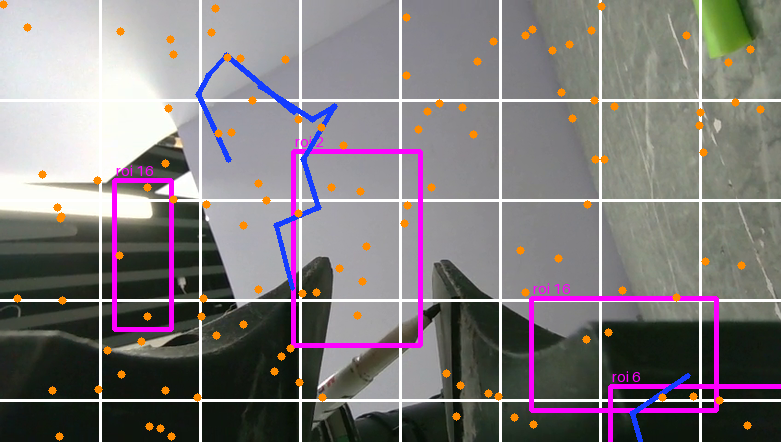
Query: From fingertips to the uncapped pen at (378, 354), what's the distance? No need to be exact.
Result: About 0.03 m.
